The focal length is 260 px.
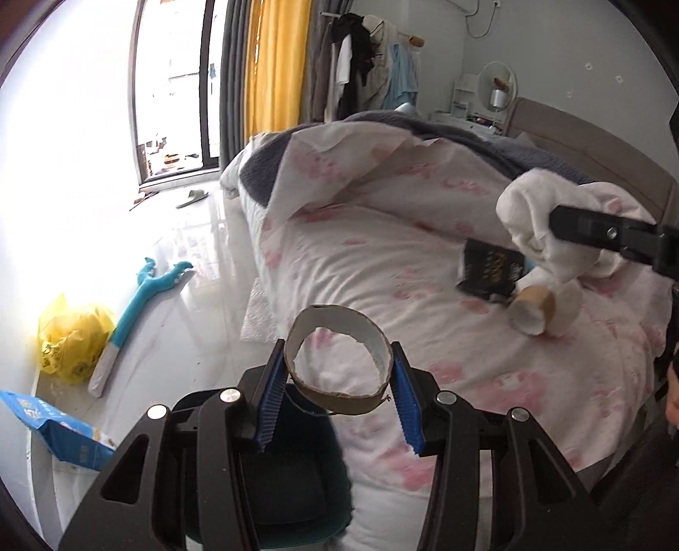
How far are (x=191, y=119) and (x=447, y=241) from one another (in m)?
2.78

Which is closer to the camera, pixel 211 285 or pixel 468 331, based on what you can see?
pixel 468 331

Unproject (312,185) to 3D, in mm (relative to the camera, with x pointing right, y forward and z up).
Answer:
(-34, 331, 127)

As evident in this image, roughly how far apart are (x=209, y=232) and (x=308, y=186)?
3.400ft

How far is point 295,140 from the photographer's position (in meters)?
0.32

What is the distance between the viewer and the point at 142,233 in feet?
3.73

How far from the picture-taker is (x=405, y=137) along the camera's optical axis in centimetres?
31.8

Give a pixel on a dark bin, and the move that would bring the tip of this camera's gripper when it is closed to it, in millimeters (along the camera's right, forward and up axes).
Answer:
(293, 475), offset (-89, 286, -360)

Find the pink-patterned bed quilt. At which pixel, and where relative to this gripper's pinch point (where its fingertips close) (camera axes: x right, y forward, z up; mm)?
[382, 271], offset (48, 144, 44)

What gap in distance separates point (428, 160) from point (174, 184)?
2053 millimetres

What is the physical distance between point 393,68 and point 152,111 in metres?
2.04

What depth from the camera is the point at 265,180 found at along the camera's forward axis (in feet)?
1.18

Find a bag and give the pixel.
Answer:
(70, 339)

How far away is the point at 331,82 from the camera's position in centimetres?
139.9

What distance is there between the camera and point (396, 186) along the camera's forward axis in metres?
0.36

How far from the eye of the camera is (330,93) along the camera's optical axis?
4.771 ft

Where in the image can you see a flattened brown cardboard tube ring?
(340, 399)

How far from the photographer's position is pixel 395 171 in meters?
0.36

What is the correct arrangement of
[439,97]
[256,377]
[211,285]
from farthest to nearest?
[439,97]
[211,285]
[256,377]

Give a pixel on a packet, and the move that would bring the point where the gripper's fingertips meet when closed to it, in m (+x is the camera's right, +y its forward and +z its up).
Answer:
(488, 271), offset (0.155, 0.105, 0.044)

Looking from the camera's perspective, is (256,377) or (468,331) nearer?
(256,377)

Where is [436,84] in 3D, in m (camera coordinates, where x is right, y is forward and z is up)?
(0.968, 1.874, 1.925)
